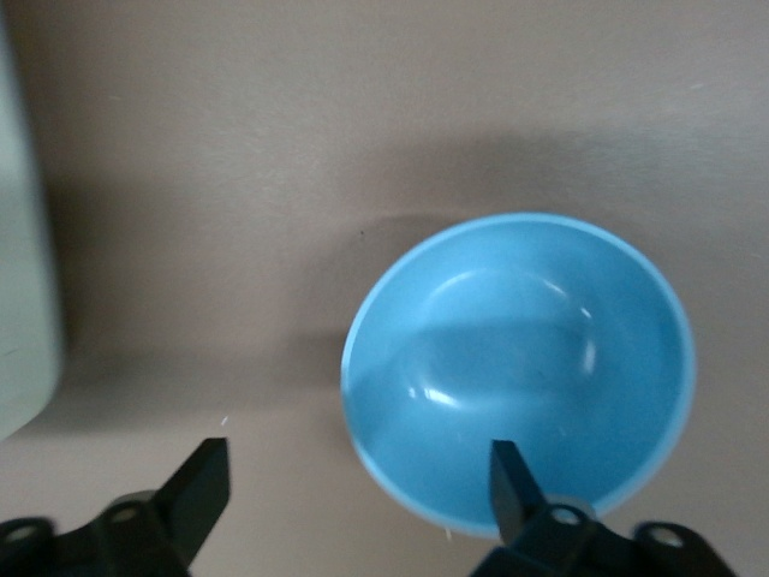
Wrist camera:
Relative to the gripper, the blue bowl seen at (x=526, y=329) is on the right.
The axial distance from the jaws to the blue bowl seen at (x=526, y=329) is 0.051 meters.
